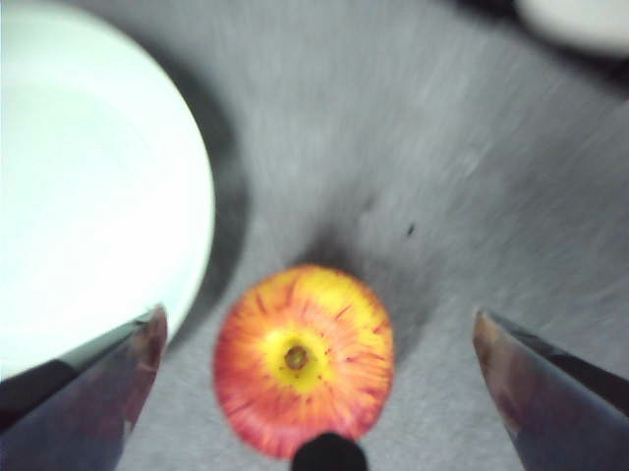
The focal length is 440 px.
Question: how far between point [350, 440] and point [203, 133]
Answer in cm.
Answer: 16 cm

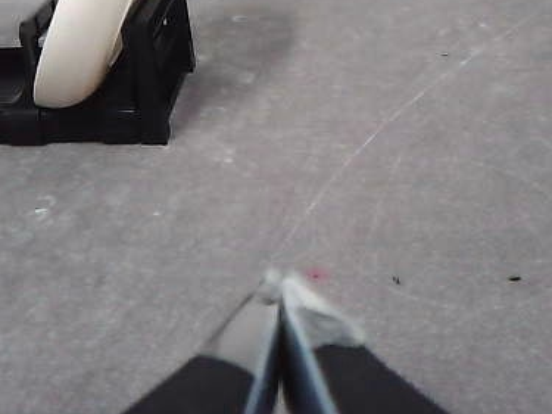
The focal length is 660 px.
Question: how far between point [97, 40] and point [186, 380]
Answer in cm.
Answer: 29 cm

